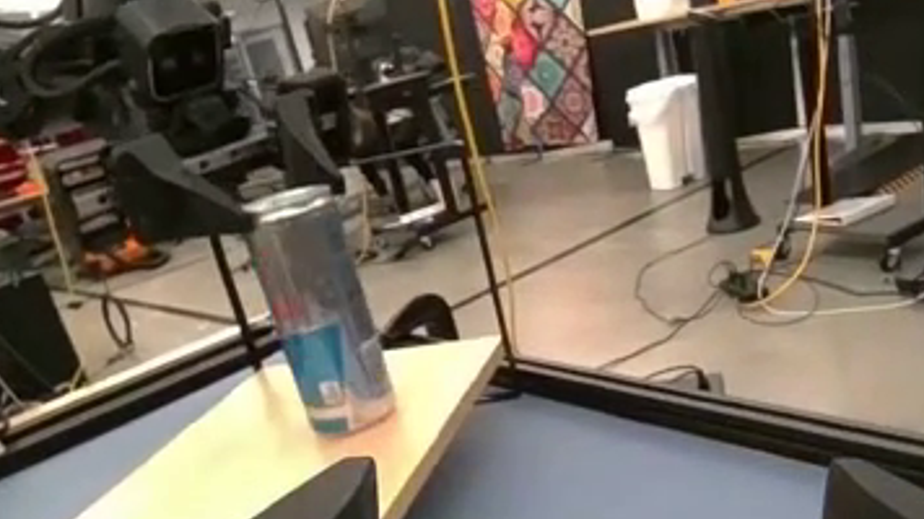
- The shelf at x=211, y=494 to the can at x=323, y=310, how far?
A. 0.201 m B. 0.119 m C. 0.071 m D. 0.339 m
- B
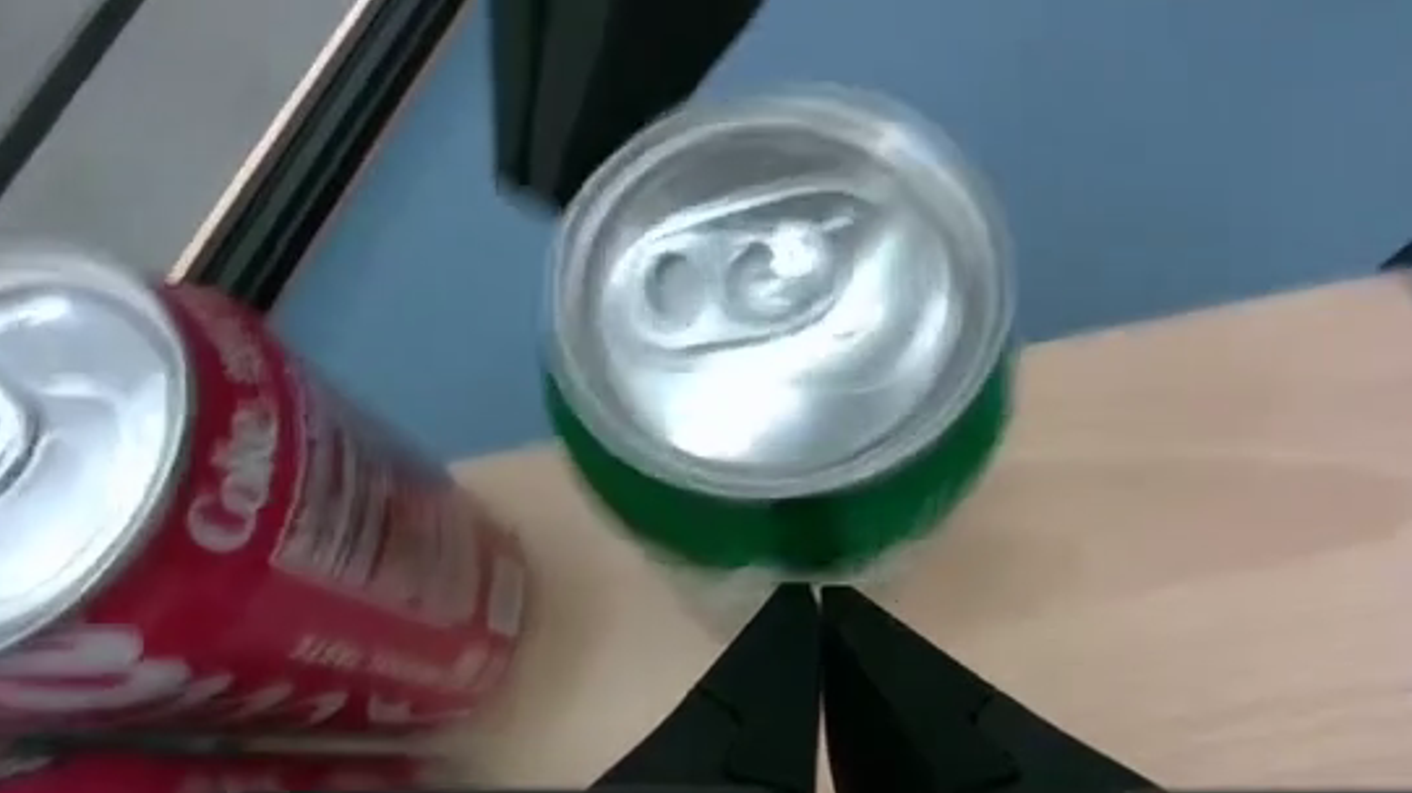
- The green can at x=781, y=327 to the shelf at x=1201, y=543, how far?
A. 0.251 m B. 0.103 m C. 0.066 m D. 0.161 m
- D
